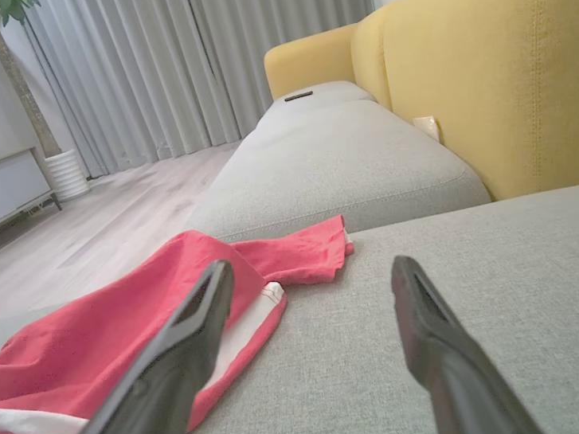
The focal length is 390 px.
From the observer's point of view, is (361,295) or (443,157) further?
(443,157)

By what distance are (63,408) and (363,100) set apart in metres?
1.500

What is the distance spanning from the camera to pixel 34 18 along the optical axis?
3534 millimetres

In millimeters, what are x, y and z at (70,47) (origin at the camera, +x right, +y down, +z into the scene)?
(-1930, -1495, 3601)

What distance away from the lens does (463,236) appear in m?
0.364

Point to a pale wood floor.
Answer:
(115, 208)

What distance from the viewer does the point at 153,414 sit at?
64mm

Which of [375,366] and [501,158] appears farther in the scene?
[501,158]

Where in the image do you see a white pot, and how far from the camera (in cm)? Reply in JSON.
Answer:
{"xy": [66, 174], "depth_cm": 321.4}

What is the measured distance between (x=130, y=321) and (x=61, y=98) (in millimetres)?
4179

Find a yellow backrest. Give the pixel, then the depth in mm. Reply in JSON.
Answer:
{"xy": [553, 56], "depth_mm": 485}

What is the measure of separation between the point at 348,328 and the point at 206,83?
3.727 meters

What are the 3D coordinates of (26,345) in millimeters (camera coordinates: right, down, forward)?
(-173, 85, 259)

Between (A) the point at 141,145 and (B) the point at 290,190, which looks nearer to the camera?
(B) the point at 290,190

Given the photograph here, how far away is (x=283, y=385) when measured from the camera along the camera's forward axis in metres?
0.241

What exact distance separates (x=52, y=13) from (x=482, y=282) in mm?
4296

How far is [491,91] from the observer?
593 mm

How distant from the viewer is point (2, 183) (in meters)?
2.526

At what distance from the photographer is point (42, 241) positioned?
229.2 centimetres

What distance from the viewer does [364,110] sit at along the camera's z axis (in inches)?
49.80
